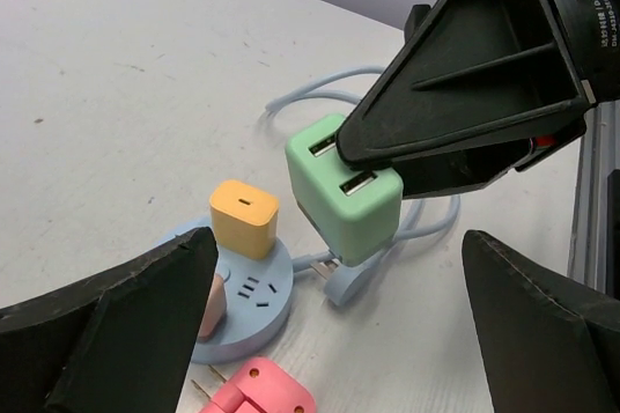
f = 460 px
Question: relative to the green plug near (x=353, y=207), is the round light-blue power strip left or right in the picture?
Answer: left

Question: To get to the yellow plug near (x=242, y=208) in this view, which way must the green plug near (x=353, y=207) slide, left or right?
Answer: left

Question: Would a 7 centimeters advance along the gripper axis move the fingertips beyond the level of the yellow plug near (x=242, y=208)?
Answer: No.

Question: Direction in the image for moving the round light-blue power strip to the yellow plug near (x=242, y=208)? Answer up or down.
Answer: up

